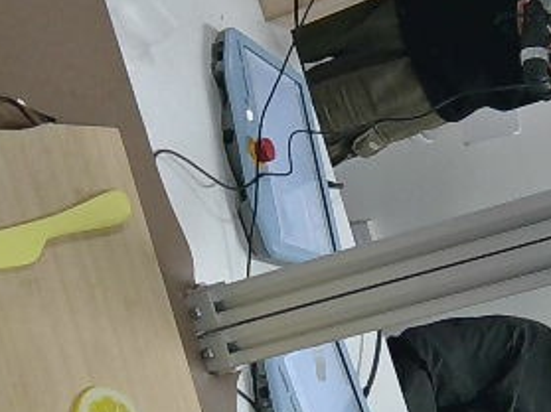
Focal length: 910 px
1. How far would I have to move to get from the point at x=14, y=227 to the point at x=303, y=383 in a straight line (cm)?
55.8 centimeters
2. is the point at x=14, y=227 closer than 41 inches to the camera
Yes
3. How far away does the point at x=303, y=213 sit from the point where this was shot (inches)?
45.6 inches
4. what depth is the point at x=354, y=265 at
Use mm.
639 millimeters
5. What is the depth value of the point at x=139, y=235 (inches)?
25.3 inches
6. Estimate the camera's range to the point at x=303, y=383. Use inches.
40.2 inches
